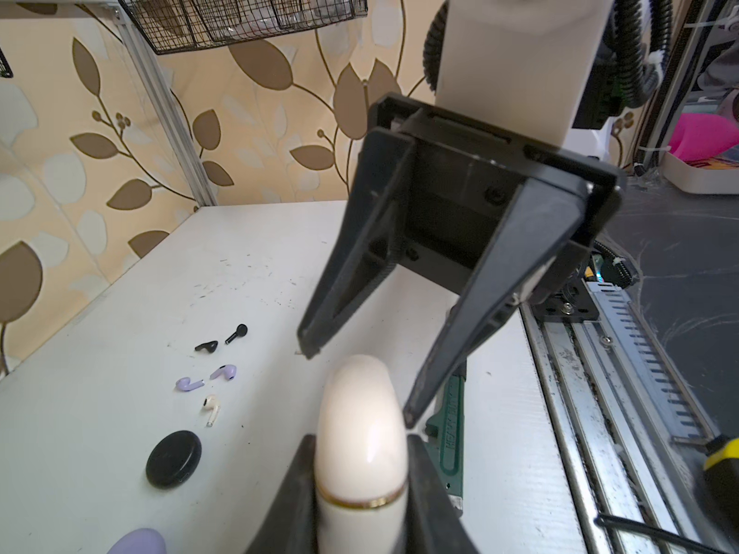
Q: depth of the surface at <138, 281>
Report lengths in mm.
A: 570 mm.
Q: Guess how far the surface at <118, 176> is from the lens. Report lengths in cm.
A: 61.7 cm.
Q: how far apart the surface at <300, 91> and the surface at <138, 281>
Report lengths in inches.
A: 19.1 in.
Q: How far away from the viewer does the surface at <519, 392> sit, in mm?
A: 322 mm.
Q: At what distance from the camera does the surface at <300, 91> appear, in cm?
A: 66.4 cm.
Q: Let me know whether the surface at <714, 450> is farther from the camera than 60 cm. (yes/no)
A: No.
